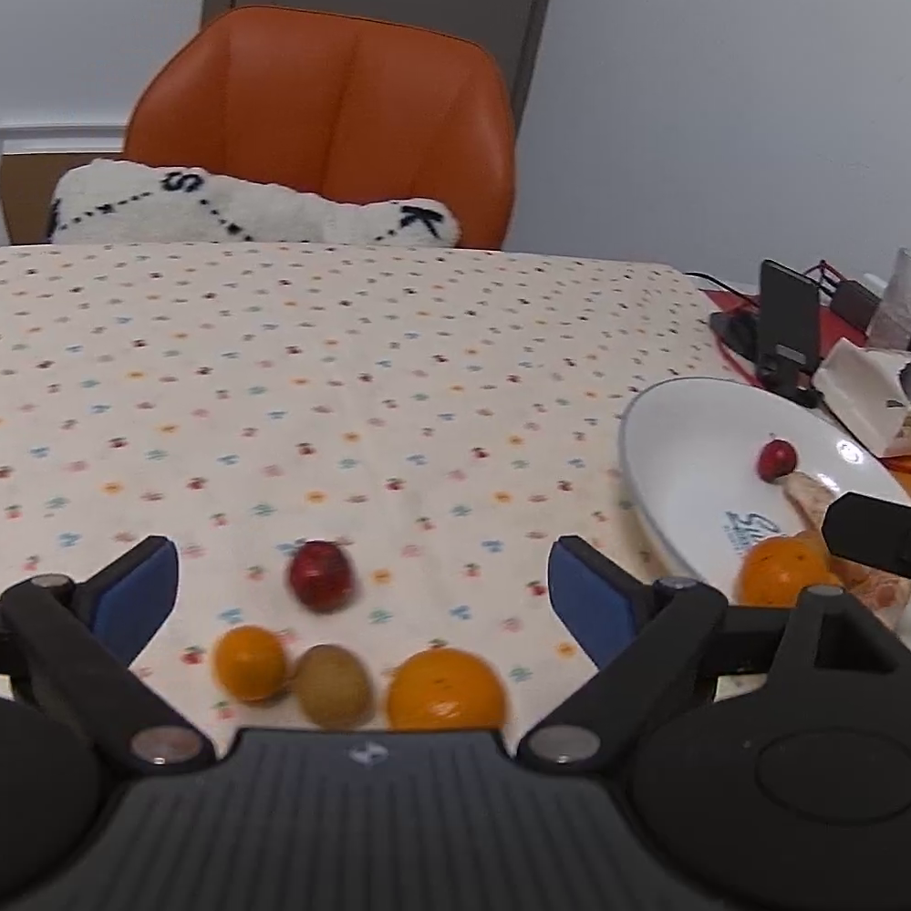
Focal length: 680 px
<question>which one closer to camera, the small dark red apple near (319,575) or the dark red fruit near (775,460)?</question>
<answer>It's the small dark red apple.</answer>
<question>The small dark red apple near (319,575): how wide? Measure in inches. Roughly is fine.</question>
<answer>About 1 in across.</answer>
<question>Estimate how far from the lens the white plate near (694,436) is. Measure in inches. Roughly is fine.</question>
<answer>14 in from the camera.</answer>
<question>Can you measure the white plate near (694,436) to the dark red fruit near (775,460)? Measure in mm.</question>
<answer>Approximately 54 mm.</answer>
